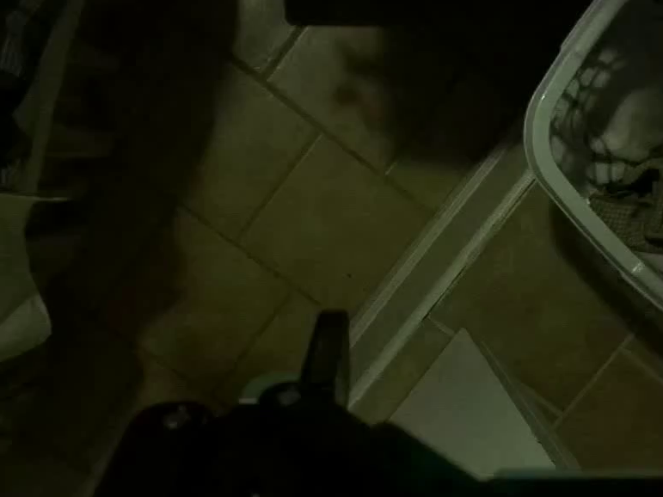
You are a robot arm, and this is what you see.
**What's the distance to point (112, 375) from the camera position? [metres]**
It's 1.43 metres away.

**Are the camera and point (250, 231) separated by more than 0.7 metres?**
yes

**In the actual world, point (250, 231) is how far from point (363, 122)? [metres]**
Straight line: 0.33 metres.

